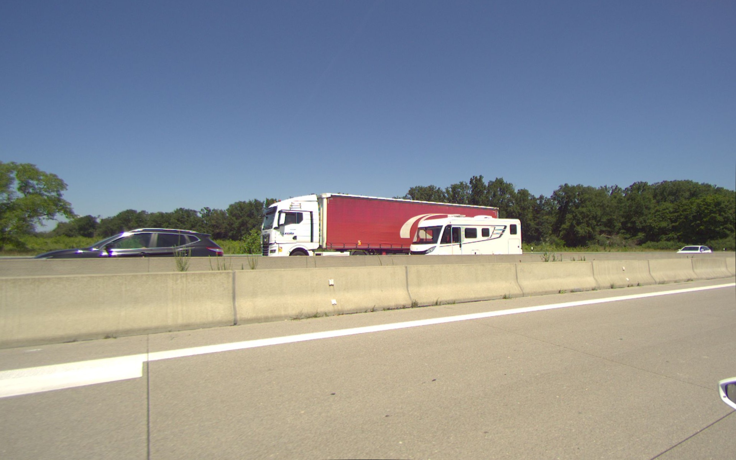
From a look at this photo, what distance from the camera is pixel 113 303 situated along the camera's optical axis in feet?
17.5

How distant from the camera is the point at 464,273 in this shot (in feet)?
29.2

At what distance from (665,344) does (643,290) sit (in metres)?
6.28

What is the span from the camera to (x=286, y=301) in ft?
21.5

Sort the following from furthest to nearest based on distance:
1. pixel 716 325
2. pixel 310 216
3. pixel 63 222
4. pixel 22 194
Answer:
pixel 63 222 → pixel 22 194 → pixel 310 216 → pixel 716 325

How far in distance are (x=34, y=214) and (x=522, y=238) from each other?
172 ft

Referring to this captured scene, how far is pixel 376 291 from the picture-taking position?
7561 mm

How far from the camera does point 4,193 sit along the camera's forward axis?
139 ft

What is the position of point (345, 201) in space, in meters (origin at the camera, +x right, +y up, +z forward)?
(-1.42, 1.72, 21.68)

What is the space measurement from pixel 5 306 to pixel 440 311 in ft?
21.0

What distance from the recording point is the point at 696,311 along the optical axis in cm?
770

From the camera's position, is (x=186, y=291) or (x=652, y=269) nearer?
(x=186, y=291)

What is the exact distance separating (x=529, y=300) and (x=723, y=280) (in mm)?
10367

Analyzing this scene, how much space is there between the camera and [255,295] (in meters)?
6.35

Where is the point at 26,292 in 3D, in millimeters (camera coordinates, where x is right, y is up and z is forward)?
(-4479, -750, 4904)

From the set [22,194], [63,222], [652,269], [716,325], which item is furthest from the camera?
[63,222]

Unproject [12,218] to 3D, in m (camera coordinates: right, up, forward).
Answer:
(-40.23, 1.54, 42.37)

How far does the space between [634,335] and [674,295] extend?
5679 millimetres

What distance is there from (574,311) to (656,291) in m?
4.86

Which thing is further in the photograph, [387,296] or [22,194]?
[22,194]

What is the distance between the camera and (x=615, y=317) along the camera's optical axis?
6.97 metres

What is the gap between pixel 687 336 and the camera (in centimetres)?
573
